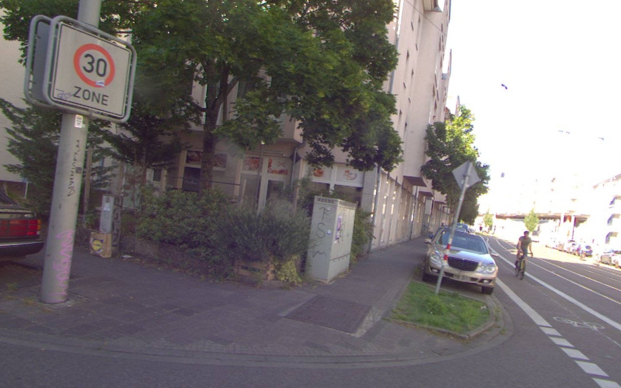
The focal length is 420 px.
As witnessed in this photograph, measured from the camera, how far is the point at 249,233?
7.21m

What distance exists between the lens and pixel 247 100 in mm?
7501

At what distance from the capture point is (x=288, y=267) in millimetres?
7506

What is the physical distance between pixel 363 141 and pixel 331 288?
312 cm

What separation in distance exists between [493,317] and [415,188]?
78.0 feet

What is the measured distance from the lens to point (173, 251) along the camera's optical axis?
8145 millimetres

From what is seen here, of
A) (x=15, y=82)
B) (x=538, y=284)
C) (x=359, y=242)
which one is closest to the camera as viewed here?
(x=359, y=242)

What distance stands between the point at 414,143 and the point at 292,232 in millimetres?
17371

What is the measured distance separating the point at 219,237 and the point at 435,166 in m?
16.4

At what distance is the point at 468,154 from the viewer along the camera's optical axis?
2121 centimetres

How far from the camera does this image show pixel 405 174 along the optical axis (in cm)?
2322

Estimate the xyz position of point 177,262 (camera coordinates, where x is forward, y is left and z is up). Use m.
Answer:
(8.12, 2.51, -1.26)

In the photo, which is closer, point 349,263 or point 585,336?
point 585,336

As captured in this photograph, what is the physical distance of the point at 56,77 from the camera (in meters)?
5.00

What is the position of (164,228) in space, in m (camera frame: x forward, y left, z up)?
(7.80, 2.64, -0.60)

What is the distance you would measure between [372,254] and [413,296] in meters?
7.96

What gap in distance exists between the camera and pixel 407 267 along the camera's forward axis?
1388 cm

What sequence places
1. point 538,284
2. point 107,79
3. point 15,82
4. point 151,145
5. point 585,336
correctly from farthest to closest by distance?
point 15,82 > point 151,145 > point 538,284 > point 585,336 > point 107,79

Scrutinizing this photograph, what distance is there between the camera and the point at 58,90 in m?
4.99

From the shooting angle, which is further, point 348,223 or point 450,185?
point 450,185

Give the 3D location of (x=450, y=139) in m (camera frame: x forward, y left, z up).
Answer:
(21.49, -7.20, 2.71)

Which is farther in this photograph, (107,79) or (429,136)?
(429,136)

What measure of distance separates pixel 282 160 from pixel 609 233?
66.3 metres
